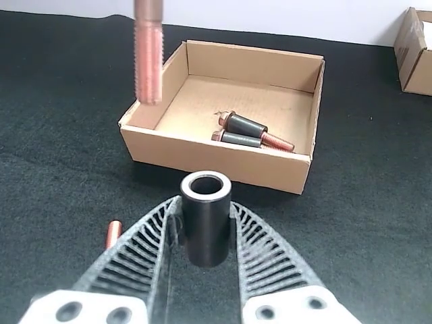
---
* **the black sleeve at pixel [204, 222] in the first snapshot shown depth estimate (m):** 0.112
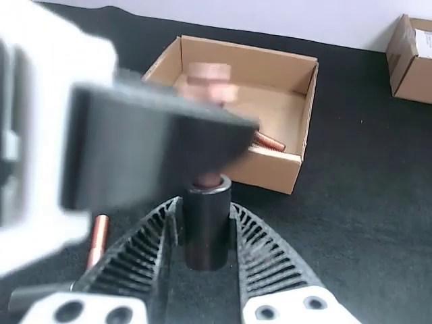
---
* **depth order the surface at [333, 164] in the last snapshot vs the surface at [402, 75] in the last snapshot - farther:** surface at [402, 75] in the last snapshot
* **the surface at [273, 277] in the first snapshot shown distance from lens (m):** 0.088
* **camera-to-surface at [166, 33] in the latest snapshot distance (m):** 0.415
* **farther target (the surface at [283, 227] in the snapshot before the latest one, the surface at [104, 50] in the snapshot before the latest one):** surface at [104, 50] in the snapshot before the latest one
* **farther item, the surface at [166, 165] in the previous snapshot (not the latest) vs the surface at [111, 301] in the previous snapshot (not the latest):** surface at [166, 165] in the previous snapshot (not the latest)
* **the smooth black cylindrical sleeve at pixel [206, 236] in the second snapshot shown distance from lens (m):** 0.117
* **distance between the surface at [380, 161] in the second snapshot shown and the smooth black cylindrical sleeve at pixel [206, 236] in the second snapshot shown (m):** 0.209
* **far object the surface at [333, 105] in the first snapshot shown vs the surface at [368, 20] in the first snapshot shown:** surface at [368, 20] in the first snapshot shown
